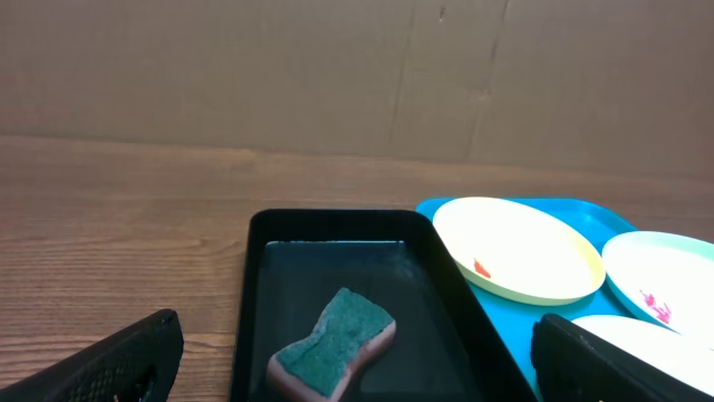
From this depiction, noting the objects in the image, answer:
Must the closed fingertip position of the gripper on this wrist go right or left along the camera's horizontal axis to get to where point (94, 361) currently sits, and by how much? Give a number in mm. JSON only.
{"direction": "left", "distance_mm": 47}

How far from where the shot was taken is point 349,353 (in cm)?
25.4

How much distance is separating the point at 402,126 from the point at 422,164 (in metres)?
0.073

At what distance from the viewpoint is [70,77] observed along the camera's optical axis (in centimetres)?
51.6

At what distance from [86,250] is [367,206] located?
0.310 meters

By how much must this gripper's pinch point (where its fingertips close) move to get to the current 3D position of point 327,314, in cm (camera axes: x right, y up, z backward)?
(-2.3, -5.3, -18.6)

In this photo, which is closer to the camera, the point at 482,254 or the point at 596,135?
the point at 482,254

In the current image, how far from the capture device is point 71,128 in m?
0.550

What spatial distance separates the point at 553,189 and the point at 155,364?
64.2 centimetres

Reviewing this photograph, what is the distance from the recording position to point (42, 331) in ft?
0.879

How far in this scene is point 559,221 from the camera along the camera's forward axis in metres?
0.461

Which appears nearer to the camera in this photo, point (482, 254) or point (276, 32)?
point (482, 254)

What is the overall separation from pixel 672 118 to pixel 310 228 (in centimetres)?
73.2

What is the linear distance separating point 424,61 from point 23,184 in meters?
0.561

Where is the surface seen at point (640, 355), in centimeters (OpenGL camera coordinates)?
(24.1, -13.1, -30.6)

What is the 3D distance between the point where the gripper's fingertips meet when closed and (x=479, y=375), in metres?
0.225

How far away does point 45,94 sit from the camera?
522mm

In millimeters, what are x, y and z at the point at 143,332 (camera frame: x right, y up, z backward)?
(-47, -28, -79)

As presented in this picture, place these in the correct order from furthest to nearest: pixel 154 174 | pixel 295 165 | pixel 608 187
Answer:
pixel 608 187, pixel 295 165, pixel 154 174

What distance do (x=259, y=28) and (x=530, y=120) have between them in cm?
47.8

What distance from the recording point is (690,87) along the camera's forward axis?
0.652 metres

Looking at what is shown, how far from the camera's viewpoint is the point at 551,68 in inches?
23.74

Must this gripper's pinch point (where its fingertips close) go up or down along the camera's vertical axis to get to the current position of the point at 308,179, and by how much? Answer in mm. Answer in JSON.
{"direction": "up", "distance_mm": 67}

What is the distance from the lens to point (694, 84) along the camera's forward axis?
651mm

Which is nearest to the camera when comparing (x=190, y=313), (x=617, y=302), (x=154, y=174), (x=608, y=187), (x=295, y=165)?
(x=190, y=313)

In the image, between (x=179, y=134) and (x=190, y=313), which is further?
(x=179, y=134)

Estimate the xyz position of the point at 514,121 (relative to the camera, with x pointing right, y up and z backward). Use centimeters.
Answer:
(27.7, 14.4, -64.2)
